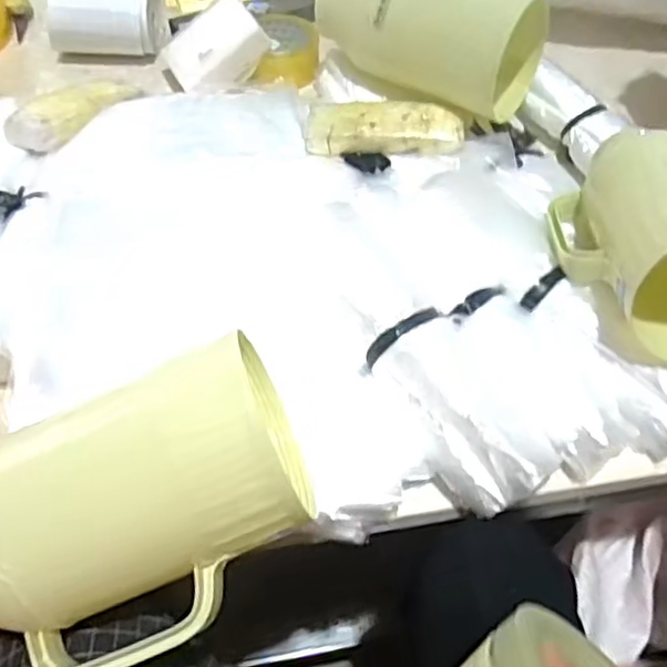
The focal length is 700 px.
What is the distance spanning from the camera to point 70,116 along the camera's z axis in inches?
29.46

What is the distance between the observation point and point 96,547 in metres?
0.444

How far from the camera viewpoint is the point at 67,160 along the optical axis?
2.367 feet

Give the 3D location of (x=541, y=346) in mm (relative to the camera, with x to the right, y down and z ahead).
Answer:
(183, 11, 608)

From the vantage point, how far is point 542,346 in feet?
1.995

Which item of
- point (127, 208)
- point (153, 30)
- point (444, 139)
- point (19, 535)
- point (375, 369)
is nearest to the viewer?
point (19, 535)

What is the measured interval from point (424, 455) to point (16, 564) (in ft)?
0.966

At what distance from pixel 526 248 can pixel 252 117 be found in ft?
1.136

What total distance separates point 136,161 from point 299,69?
274 mm

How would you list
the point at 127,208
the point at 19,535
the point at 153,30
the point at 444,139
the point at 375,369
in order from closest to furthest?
1. the point at 19,535
2. the point at 375,369
3. the point at 127,208
4. the point at 444,139
5. the point at 153,30

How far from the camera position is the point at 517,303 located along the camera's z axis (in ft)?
2.080

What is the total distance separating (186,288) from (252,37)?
14.35 inches

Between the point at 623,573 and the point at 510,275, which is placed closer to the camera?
the point at 510,275

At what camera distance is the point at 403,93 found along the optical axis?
0.785 metres

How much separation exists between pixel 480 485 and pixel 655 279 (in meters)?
0.255

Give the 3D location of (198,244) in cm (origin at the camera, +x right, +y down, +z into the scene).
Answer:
(-12.5, -8.4, 65.3)

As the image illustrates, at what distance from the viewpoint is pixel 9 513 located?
0.437 m

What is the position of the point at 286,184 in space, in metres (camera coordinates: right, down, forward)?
(-0.048, -0.153, 0.706)

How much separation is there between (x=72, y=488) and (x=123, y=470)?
32mm

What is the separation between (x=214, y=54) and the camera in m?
0.819

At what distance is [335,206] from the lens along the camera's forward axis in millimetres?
678

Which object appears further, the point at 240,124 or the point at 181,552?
the point at 240,124
